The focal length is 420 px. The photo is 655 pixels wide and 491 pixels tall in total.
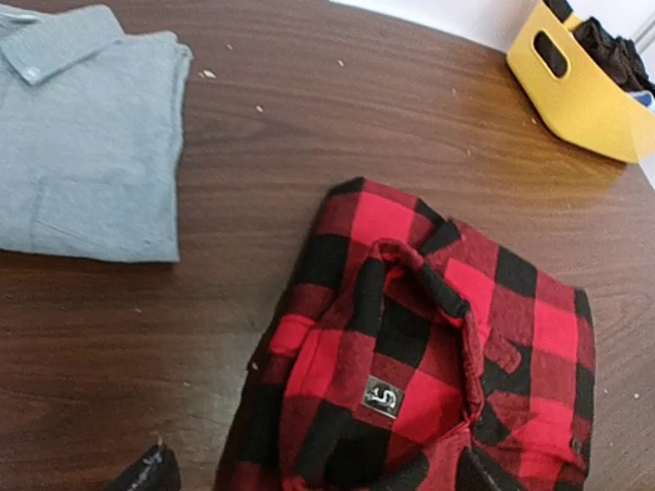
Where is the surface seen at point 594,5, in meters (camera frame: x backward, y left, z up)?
(-0.536, -0.452, 0.404)

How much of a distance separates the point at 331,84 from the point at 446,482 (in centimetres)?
33.0

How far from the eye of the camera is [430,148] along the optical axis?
374mm

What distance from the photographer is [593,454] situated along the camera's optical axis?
0.904 ft

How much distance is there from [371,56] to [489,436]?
37.5 centimetres

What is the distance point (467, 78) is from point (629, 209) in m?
0.306

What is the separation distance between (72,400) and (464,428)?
0.204 m

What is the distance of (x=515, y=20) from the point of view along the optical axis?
1.810 ft

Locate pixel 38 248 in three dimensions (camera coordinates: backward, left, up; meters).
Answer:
(-0.186, 0.152, -0.001)

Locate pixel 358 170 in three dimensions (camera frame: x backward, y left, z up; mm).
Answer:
(-325, -25, 58)

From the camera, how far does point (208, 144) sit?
0.936 feet

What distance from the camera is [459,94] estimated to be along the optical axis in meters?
0.448

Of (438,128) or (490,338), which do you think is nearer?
(490,338)

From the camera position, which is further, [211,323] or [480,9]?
[480,9]

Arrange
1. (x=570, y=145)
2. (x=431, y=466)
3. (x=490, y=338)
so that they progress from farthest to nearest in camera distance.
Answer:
(x=570, y=145) → (x=490, y=338) → (x=431, y=466)

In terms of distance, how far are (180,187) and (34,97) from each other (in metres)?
0.117

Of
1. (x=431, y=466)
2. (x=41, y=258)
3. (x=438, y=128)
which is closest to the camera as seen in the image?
(x=431, y=466)

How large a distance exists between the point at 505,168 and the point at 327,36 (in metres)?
0.232

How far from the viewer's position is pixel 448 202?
347 mm

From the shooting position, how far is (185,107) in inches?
11.62

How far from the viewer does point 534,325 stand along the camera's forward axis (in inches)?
10.85

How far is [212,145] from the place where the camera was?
11.25 inches

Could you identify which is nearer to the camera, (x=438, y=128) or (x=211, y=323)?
(x=211, y=323)
